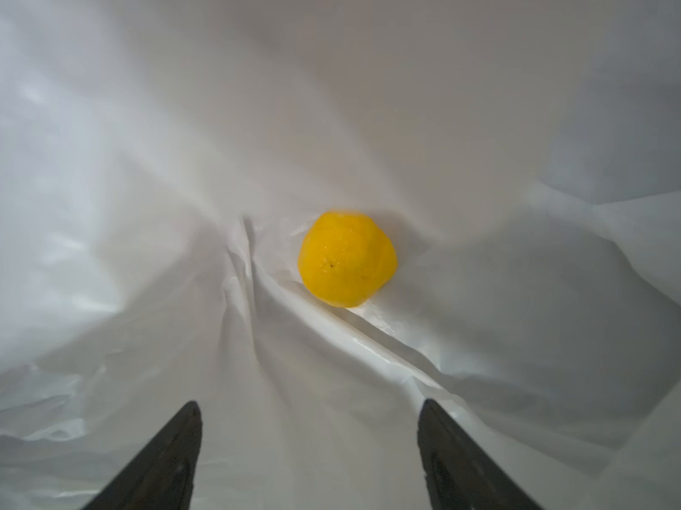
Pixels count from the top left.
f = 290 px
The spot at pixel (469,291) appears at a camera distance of 176 mm.
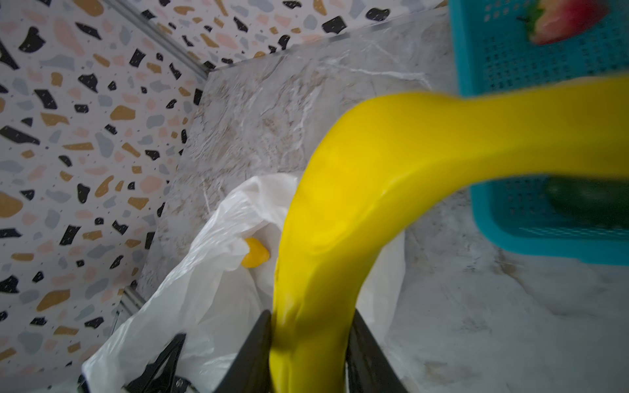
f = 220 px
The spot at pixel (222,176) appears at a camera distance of 586 mm.
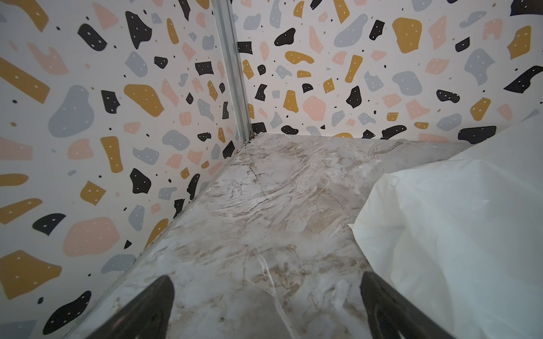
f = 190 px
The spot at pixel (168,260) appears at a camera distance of 253 mm.
